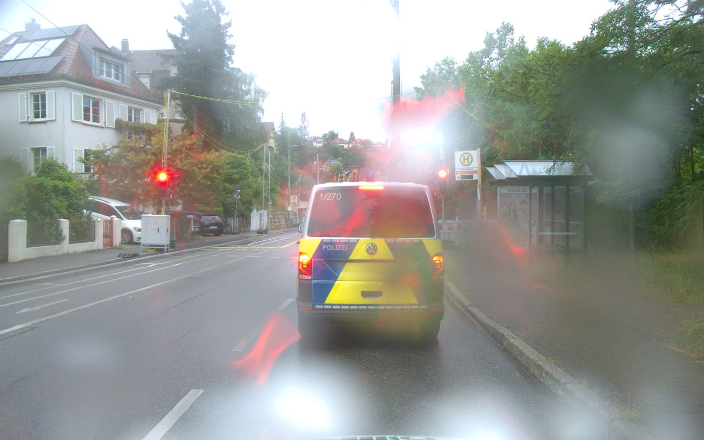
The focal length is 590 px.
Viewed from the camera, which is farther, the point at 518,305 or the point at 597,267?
the point at 597,267

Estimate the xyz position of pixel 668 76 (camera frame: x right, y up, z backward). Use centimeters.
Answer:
(620, 266, -1179)

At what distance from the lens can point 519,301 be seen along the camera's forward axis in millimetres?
10092

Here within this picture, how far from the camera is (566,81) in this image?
1285 centimetres

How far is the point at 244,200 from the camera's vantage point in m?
43.6

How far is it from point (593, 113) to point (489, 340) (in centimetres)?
837

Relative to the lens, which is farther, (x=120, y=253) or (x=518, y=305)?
(x=120, y=253)

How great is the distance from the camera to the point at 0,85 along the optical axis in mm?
34123

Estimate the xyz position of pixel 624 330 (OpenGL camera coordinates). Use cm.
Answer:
(333, -136, -737)

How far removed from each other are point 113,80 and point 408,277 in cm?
3615

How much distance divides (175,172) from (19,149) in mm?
12683

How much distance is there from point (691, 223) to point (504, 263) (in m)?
5.04

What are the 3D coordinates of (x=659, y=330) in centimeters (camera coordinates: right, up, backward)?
(389, -141, -764)

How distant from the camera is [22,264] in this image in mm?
16986

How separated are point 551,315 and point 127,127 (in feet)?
112

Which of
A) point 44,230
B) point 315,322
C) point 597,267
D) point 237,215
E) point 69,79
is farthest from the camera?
point 237,215

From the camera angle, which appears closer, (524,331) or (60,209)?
(524,331)

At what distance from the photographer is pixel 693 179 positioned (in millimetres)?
17367

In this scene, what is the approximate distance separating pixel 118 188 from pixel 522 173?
20.7 meters

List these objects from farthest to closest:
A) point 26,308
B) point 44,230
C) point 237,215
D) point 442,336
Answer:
point 237,215 > point 44,230 > point 26,308 > point 442,336

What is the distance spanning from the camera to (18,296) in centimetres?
1089

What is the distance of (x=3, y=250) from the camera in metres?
17.0

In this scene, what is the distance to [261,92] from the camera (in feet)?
211
